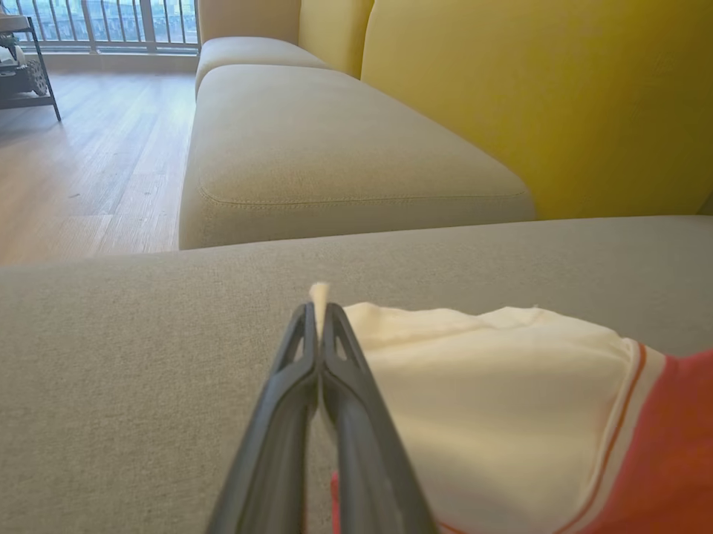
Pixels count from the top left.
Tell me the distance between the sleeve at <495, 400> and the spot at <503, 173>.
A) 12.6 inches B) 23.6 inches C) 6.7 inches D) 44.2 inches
B
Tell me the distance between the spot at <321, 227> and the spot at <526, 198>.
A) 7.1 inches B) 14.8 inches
B
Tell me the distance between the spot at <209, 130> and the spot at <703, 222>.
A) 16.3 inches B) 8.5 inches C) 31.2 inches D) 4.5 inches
C
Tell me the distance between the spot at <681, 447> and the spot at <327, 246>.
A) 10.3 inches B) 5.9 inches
A
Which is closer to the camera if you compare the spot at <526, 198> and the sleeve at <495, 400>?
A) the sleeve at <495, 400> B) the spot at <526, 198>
A
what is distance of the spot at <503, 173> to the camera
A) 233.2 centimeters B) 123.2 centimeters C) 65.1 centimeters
C
